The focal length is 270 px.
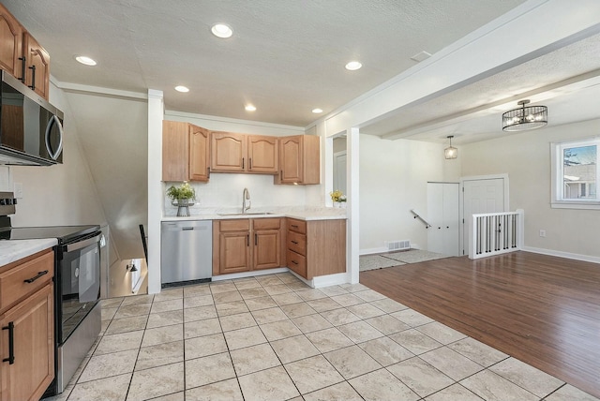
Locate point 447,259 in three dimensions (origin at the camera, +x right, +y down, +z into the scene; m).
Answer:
(2.73, 1.10, 4.92)

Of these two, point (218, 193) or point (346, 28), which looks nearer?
point (346, 28)

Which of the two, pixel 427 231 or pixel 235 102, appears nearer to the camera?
pixel 235 102

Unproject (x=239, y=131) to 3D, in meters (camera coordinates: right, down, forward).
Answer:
(-1.03, -1.17, 4.52)

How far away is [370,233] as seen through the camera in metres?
5.62

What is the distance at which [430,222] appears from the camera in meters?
6.36

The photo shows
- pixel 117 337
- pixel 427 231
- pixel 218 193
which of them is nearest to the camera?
pixel 117 337

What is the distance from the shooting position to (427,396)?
5.18 feet

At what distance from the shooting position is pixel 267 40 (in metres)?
2.25

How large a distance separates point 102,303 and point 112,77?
2492mm

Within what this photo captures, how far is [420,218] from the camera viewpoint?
20.4 ft

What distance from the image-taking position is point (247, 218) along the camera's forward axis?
3859mm

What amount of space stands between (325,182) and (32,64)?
3.44 metres

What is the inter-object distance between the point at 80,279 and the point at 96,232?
41 centimetres

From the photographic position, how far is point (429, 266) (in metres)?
4.49

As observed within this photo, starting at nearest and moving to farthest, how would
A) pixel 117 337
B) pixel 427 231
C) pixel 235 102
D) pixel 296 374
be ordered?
pixel 296 374 → pixel 117 337 → pixel 235 102 → pixel 427 231

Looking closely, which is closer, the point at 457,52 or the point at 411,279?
the point at 457,52

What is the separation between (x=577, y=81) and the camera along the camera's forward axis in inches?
116

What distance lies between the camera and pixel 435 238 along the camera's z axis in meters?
6.42

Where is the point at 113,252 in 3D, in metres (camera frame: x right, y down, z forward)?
(-3.30, 0.92, 4.72)

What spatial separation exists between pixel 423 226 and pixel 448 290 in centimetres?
316

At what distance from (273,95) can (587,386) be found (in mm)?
3726

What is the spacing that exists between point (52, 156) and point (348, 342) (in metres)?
2.66
